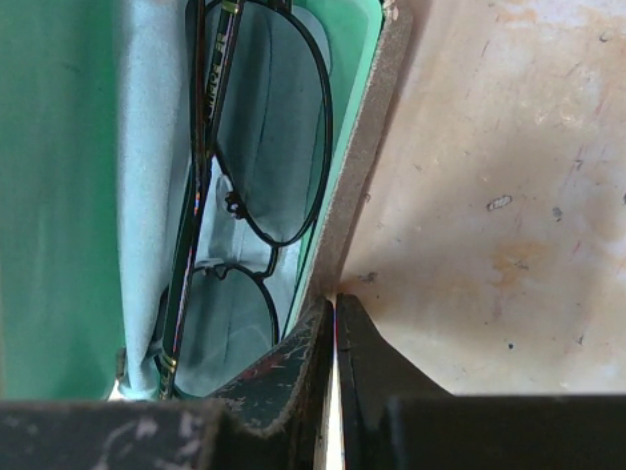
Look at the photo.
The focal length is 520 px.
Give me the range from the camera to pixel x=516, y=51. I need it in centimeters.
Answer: 10.9 centimeters
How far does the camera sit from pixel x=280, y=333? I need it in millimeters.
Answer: 162 millimeters
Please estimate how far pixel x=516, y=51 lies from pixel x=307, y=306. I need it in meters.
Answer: 0.079 meters
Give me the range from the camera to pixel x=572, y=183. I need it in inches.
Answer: 4.3 inches
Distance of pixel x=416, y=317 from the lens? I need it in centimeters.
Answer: 14.0 centimeters
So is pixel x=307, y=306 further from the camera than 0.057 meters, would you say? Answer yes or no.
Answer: Yes
